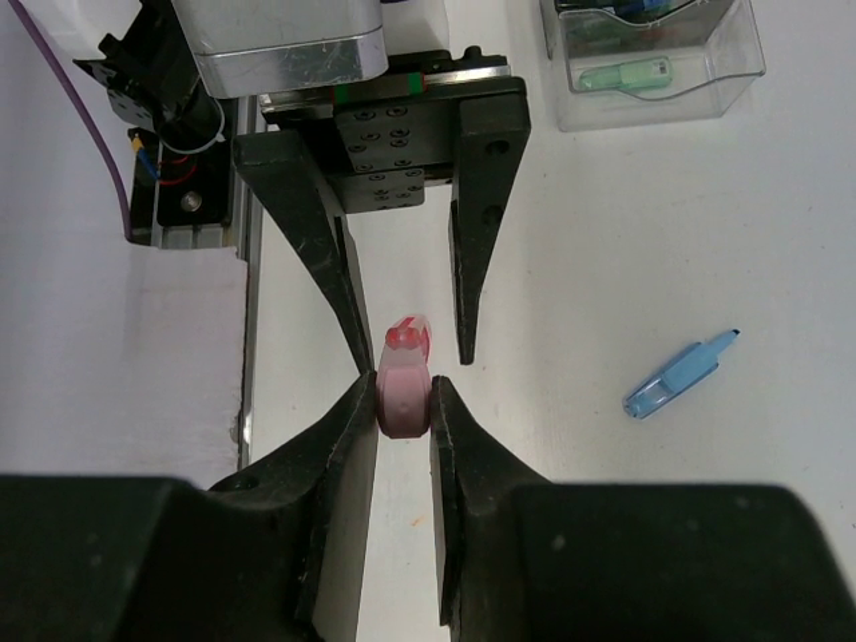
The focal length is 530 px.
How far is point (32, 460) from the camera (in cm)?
45.5
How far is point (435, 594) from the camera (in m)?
0.413
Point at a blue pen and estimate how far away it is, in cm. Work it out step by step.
Pixel: (697, 361)
Opposite edges: (627, 410), (738, 334)
Apparent size = sqrt((738 - 627)**2 + (410 - 334)**2) = 135 px
True size ~ 11.5 cm
Distance from the camera = focal length * true size / apparent size = 530 * 11.5 / 135 = 45.1 cm
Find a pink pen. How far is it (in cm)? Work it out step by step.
Pixel: (403, 373)
Opposite edges: (377, 377), (430, 377)
Apparent size = 430 - 377 = 53 px
True size ~ 1.3 cm
Distance from the camera = focal length * true size / apparent size = 530 * 1.3 / 53 = 13.0 cm
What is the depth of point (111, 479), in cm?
3.5
